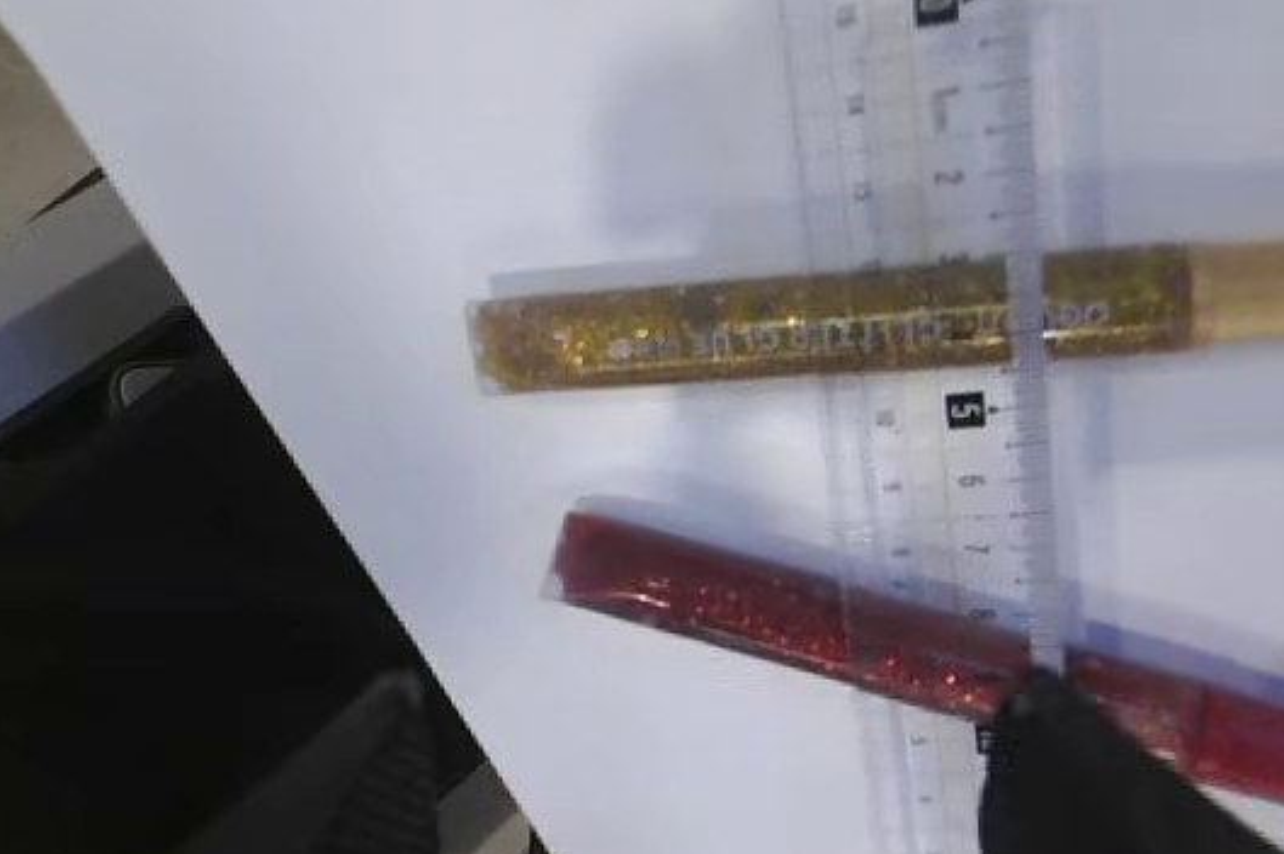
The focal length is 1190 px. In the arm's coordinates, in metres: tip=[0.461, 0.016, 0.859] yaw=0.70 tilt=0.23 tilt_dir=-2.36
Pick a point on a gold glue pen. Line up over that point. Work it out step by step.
Gold glue pen: at (1142, 299)
Going straight down, the gripper lands at: (792, 444)
Error right in the image: about 0.044 m
Error up in the image: about 0.029 m
Image right, in the arm's axes = (cos(yaw), sin(yaw)) = (cos(0.70), sin(0.70)) = (0.765, 0.644)
Image up, in the arm's axes = (-sin(yaw), cos(yaw)) = (-0.644, 0.765)
Move = error right * image right + error up * image up = 0.044 * (0.765, 0.644) + 0.029 * (-0.644, 0.765) = (0.015, 0.051) m
New position = tip + move = (0.461, 0.016) + (0.015, 0.051) = (0.476, 0.067) m
Distance to move = sqrt(0.015^2 + 0.051^2) = 0.053 m
Lined up before the move (within 0.02 m)? 0.053 >= 0.02, so no
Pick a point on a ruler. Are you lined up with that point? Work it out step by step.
Ruler: at (906, 20)
Going straight down, the gripper lands at: (792, 444)
Error right in the image: about 0.012 m
Error up in the image: about 0.061 m
Image right, in the arm's axes = (cos(yaw), sin(yaw)) = (cos(0.70), sin(0.70)) = (0.765, 0.644)
Image up, in the arm's axes = (-sin(yaw), cos(yaw)) = (-0.644, 0.765)
Move = error right * image right + error up * image up = 0.012 * (0.765, 0.644) + 0.061 * (-0.644, 0.765) = (-0.030, 0.054) m
New position = tip + move = (0.461, 0.016) + (-0.030, 0.054) = (0.431, 0.070) m
Distance to move = sqrt((-0.030)^2 + 0.054^2) = 0.062 m
Lined up (within 0.02 m)? 0.062 >= 0.02, so no
